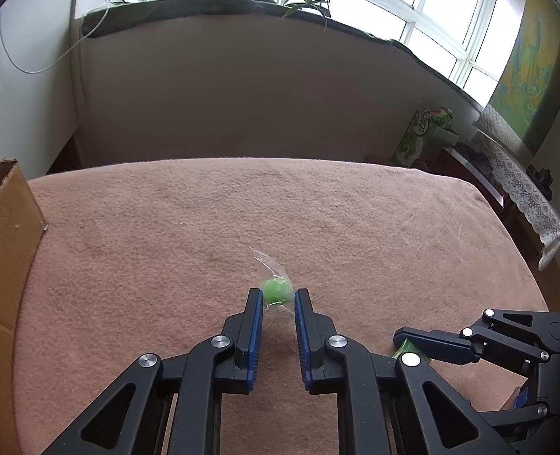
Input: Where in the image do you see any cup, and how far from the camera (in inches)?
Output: Not in view
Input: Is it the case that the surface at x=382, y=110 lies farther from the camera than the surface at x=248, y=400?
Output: Yes
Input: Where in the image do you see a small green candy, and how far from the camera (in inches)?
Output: x=276, y=289, 5.0 inches
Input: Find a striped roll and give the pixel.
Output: No striped roll in this image
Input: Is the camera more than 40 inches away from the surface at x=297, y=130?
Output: No
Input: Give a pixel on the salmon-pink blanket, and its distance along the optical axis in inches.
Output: x=322, y=216, 7.7 inches
